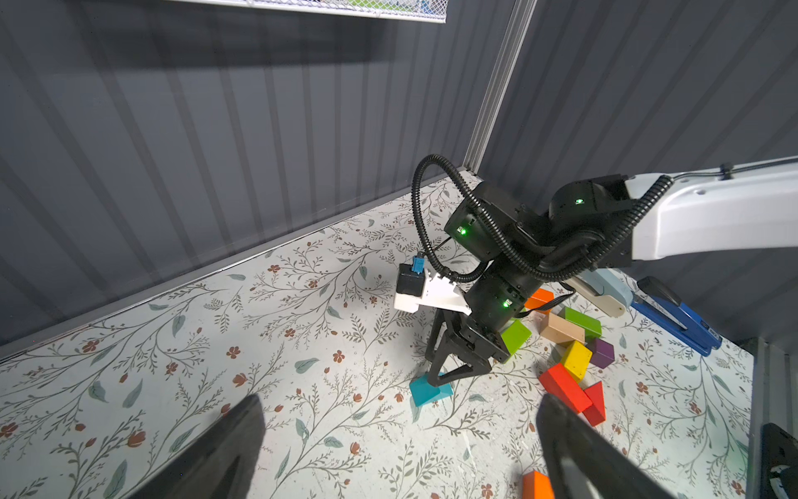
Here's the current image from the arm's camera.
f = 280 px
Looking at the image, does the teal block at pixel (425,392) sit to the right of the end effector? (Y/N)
Y.
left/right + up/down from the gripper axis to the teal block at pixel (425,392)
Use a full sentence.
In the gripper frame, pointing the fingers straight at the teal block at pixel (425,392) calls for a shift of 3.5 centimetres to the right and 24.0 centimetres down.
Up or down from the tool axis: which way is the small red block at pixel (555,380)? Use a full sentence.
For pointing at the small red block at pixel (555,380), the required vertical shift in the gripper's own frame is down.
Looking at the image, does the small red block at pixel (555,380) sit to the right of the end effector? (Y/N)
Y.
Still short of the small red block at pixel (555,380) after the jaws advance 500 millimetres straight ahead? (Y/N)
N.
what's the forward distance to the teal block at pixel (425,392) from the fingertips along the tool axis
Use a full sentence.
The forward distance from the fingertips along the tool axis to the teal block at pixel (425,392) is 19.0 centimetres.
